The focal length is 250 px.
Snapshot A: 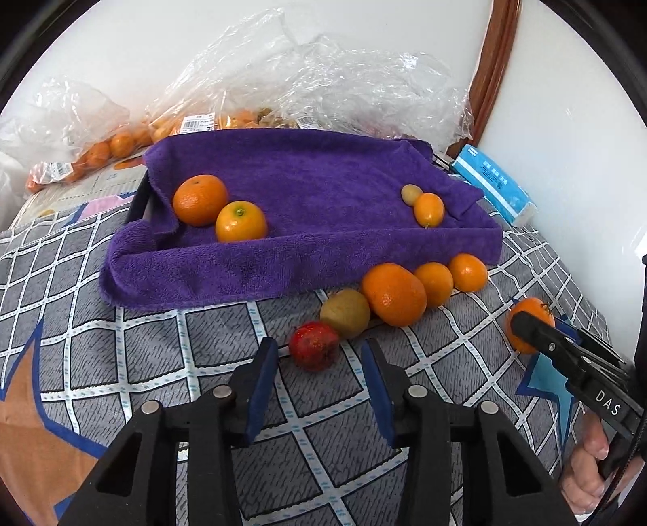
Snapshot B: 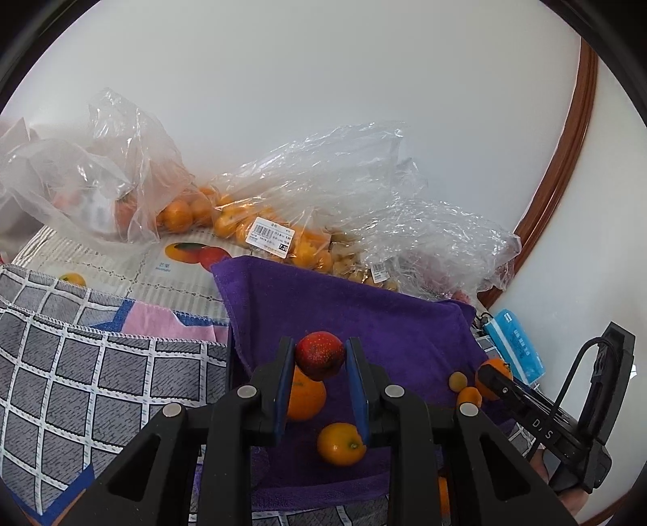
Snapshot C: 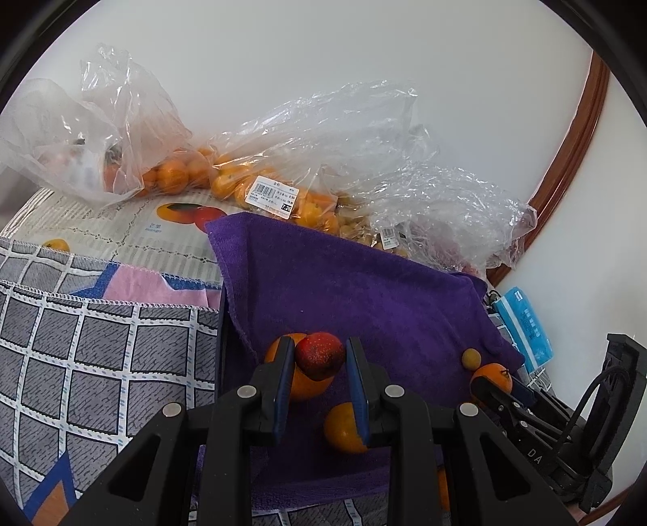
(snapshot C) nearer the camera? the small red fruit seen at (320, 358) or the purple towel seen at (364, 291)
The small red fruit.
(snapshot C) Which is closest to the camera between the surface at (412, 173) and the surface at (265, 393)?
The surface at (265, 393).
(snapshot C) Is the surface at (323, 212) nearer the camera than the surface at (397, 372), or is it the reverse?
The surface at (397, 372).
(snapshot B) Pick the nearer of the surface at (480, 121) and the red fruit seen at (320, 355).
The red fruit seen at (320, 355).
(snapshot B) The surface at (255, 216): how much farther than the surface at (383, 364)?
5.6 cm.
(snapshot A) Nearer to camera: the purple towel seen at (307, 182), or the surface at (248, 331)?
The surface at (248, 331).
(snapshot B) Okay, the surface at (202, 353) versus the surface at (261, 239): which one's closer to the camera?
The surface at (202, 353).
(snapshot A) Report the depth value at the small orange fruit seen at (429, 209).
21.0 cm.
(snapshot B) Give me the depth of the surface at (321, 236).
33.1 cm.
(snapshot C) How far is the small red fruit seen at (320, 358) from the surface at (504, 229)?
26.9 cm.
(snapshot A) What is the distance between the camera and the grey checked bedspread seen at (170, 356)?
10.5 cm.
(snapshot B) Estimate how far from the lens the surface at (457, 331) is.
32.1 cm.
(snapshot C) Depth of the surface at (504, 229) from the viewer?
23.1 cm.
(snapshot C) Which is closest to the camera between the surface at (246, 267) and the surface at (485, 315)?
The surface at (246, 267).
